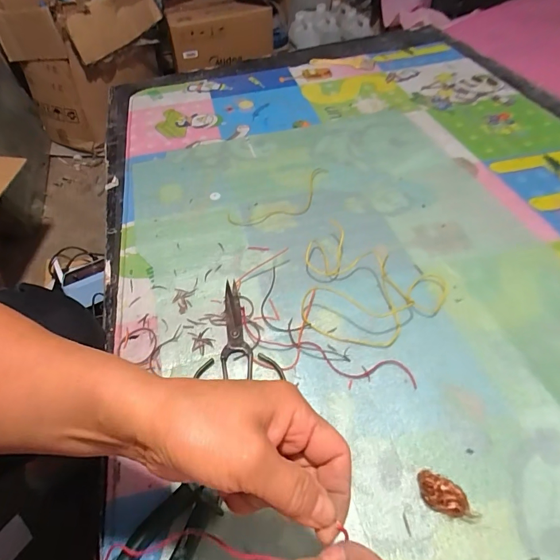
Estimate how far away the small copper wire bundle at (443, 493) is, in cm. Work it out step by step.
Opposite edges: (417, 481), (470, 510)
Actual size ≈ 5.6 cm
Apparent size = √((470 − 417)² + (510 − 481)²) = 60 px
Focal length ≈ 390 px
Distance from the camera = focal length × actual size ÷ apparent size = 390 × 5.6 ÷ 60 = 36.4 cm
